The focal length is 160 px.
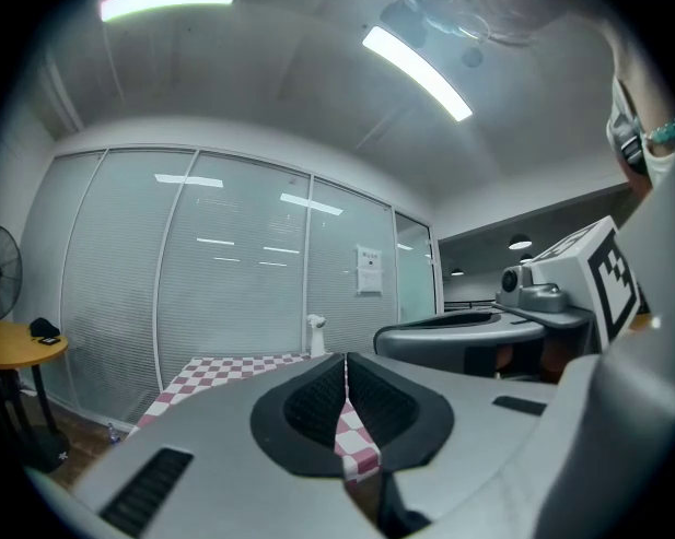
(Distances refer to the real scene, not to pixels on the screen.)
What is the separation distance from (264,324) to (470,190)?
3143mm

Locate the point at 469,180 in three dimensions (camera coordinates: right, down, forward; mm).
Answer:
(2059, -1386, 1961)

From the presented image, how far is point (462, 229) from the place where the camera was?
6.819ft

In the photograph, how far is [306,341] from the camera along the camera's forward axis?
1.23 m

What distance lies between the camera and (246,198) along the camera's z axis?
117.3 cm

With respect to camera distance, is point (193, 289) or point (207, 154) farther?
point (207, 154)

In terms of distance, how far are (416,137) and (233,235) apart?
264.4cm

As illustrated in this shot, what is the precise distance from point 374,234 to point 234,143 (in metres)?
1.66

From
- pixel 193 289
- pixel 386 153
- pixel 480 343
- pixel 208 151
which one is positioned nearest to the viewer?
pixel 480 343

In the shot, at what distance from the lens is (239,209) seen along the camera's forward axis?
1.14 metres

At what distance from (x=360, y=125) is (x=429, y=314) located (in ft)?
9.00

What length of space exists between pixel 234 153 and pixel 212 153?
196 millimetres

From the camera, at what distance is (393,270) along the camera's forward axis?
5.958ft

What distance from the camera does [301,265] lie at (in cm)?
132.5

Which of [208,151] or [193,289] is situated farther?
[208,151]

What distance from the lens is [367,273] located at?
63.92 inches

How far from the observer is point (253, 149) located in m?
1.22

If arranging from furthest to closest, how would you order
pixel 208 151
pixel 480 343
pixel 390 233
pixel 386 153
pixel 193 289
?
pixel 386 153 → pixel 390 233 → pixel 208 151 → pixel 193 289 → pixel 480 343

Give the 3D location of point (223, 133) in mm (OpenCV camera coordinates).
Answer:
(-1061, -1257, 1089)

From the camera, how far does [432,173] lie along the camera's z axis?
248.3 centimetres

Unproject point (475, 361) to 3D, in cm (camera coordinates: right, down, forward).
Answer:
(7.5, 5.1, 6.7)

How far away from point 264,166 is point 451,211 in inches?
104.58

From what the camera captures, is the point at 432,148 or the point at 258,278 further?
the point at 432,148
